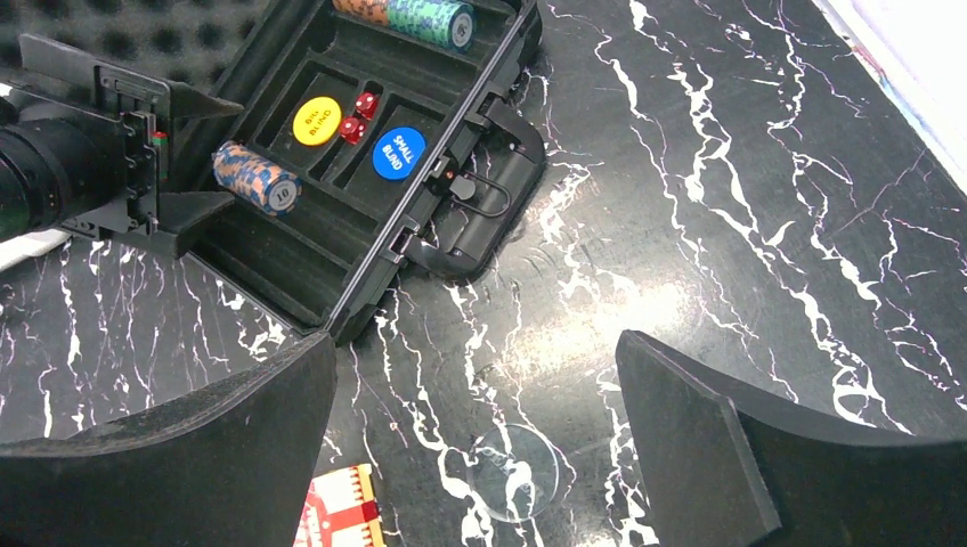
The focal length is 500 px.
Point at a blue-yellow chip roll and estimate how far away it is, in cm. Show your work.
Pixel: (250, 176)
Opposite edges: (212, 156), (295, 202)
Size in pixels = √((295 - 212)² + (202 - 156)²) = 95 px
Actual size ≈ 8.1 cm
Distance = focal length × actual size / size in pixels = 500 × 8.1 / 95 = 42.6 cm
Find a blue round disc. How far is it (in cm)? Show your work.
Pixel: (400, 145)
Opposite edges: (383, 177), (411, 128)
Size in pixels = √((411 - 383)² + (177 - 128)²) = 56 px
Actual size ≈ 4.9 cm
Distance = focal length × actual size / size in pixels = 500 × 4.9 / 56 = 43.8 cm
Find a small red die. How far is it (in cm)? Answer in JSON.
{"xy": [367, 103], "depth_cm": 42.5}
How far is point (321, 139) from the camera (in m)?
0.45
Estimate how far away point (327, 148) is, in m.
0.43
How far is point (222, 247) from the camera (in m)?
0.43
